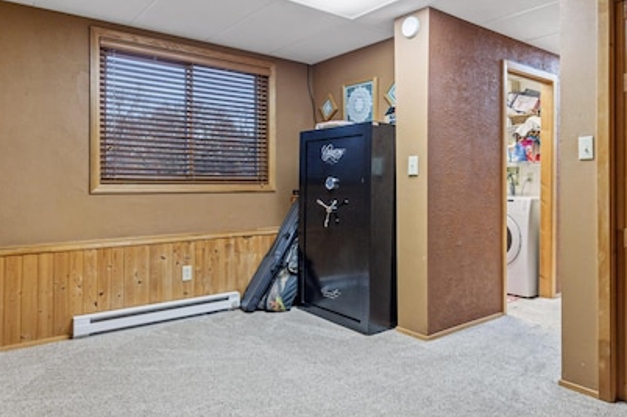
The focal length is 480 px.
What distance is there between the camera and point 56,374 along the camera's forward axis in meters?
2.94

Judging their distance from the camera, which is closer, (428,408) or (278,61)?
(428,408)

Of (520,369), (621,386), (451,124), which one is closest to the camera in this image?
(621,386)

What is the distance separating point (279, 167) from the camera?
462cm

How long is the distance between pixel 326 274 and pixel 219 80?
195 cm

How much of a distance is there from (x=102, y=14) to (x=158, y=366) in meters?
2.46

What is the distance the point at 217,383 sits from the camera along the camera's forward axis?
2.71 metres

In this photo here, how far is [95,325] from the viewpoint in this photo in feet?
11.9

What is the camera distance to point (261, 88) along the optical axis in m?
4.50

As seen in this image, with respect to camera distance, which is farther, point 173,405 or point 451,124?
point 451,124

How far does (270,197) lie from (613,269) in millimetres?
3011

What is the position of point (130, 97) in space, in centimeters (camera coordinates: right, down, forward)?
(-143, -88, 385)

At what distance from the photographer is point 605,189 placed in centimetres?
223

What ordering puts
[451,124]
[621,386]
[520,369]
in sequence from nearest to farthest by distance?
[621,386]
[520,369]
[451,124]

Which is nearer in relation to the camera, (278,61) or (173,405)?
(173,405)

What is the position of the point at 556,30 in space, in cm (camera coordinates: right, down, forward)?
(190, -139, 348)

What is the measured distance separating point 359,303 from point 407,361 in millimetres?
702

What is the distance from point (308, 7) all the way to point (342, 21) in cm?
36

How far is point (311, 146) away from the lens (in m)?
4.02

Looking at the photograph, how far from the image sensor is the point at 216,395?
2.55 m

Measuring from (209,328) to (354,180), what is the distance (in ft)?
5.02

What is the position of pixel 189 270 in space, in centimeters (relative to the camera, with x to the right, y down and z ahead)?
(-99, 49, 406)

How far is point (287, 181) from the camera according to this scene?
4670 millimetres
